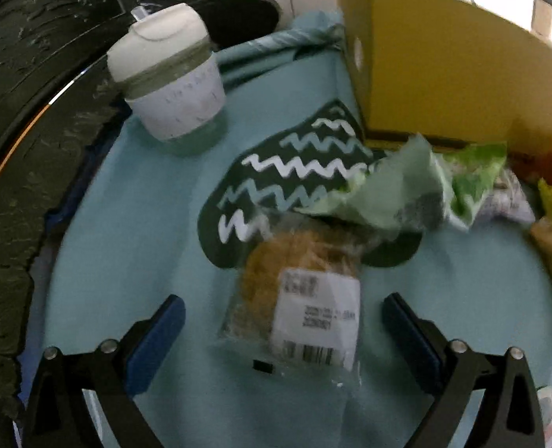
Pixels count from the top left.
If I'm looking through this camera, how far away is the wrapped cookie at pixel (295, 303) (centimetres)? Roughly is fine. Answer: 9 cm.
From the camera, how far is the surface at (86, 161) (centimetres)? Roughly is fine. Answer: 16 cm.
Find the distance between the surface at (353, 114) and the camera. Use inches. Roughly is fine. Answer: 7 in.
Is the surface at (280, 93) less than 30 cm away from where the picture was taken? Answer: Yes.
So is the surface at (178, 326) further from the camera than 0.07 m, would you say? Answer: Yes.
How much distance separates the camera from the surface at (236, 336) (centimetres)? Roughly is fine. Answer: 10 cm.
